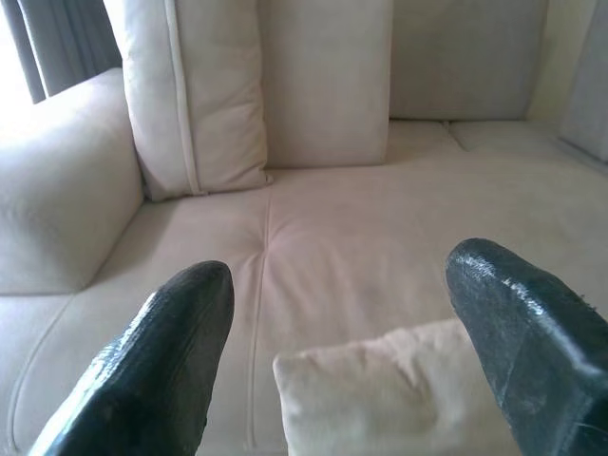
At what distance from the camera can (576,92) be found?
107.7 cm

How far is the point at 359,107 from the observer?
3.005 feet

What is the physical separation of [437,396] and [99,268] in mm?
574

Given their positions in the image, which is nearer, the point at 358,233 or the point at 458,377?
the point at 458,377

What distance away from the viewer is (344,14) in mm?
865

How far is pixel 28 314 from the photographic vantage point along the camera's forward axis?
1.876 ft

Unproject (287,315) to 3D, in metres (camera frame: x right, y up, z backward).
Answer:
(-0.025, -0.120, -0.558)

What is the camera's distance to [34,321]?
22.12 inches

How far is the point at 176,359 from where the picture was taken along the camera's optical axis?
2.51 inches

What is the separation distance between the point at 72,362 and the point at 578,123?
51.55 inches

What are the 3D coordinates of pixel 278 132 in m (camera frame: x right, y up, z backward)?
(-0.062, 0.241, -0.922)

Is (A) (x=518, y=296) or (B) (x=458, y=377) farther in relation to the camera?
(B) (x=458, y=377)

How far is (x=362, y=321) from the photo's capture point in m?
0.549

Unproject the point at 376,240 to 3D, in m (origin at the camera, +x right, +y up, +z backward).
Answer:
(0.131, -0.014, -0.701)

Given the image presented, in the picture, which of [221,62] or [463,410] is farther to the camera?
[221,62]

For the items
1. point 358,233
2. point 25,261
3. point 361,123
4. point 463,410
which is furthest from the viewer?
point 361,123

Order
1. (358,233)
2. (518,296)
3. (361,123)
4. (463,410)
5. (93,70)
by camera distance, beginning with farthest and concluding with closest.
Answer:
(93,70)
(361,123)
(358,233)
(463,410)
(518,296)

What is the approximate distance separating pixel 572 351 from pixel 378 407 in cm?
28.4

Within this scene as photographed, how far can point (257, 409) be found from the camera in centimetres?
46.5

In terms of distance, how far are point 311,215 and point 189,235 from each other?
0.240 m

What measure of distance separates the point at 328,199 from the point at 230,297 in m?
0.735

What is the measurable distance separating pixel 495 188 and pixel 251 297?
2.037 ft

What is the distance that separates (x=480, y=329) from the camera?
0.087 meters
